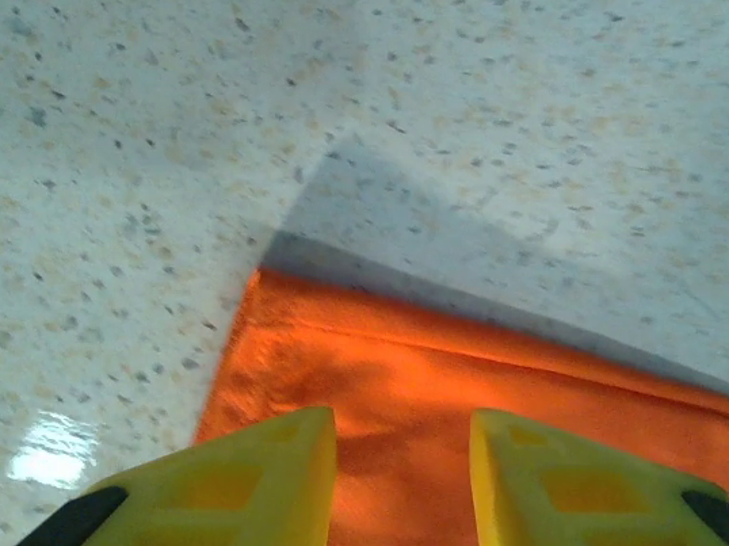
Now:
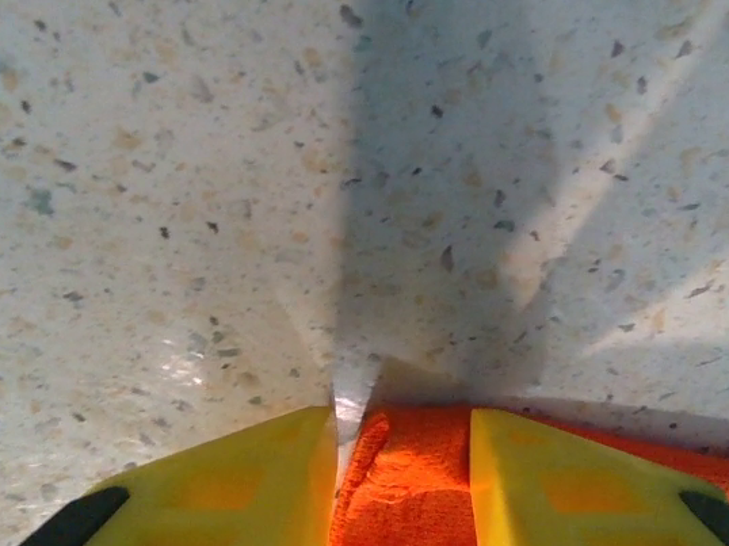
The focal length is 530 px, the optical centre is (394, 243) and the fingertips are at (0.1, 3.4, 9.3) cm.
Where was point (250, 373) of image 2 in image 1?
[166, 248]
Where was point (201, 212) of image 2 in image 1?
[142, 132]
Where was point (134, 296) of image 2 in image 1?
[92, 186]
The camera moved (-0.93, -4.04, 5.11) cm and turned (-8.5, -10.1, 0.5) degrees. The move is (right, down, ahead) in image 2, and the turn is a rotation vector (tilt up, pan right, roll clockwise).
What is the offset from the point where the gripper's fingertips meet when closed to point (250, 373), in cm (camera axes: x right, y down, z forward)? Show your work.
Same point in image 1: (166, 248)
Lens distortion: small
With the camera's turn undone = (166, 248) rotated by (8.5, 10.1, -0.5) degrees = (268, 172)
Parallax in y = 172 - 373 = -201 px
Pixels from centre = 172 - 243 = -71 px
Depth = (focal length · move down - pixels from centre · move ahead) / parallax = (530 · (-4.04) - (-71) · 5.11) / (-201) = (-2141.2 - (-362.81)) / (-201) = -1778.39 / (-201) = 8.8 cm
Right of the camera = (x - centre x) · depth / focal length = (250 - 394) · 8.8 / 530 = -2.4 cm
Down from the camera = (y - centre y) · depth / focal length = (373 - 243) · 8.8 / 530 = 2.2 cm
Offset = (right, down, depth) - fingertips = (-2.4, 2.2, 8.8) - (0.1, 3.4, 9.3) = (-2.5, -1.2, -0.5) cm
Is that point where the fingertips would close? maybe
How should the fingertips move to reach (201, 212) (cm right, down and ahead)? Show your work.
Same point in image 1: (142, 132)
Lens distortion: small
With the camera's turn undone = (142, 132) rotated by (8.5, 10.1, -0.5) degrees = (240, 59)
Parallax in y = 59 - 212 = -153 px
Pixels from centre = 59 - 243 = -184 px
Depth = (focal length · move down - pixels from centre · move ahead) / parallax = (530 · (-4.04) - (-184) · 5.11) / (-153) = (-2141.2 - (-940.24)) / (-153) = -1200.96 / (-153) = 7.8 cm
Right of the camera = (x - centre x) · depth / focal length = (201 - 394) · 7.8 / 530 = -2.8 cm
Down from the camera = (y - centre y) · depth / focal length = (212 - 243) · 7.8 / 530 = -0.5 cm
Offset = (right, down, depth) - fingertips = (-2.8, -0.5, 7.8) - (0.1, 3.4, 9.3) = (-2.9, -3.9, -1.5) cm
Is that point where the fingertips would close? no
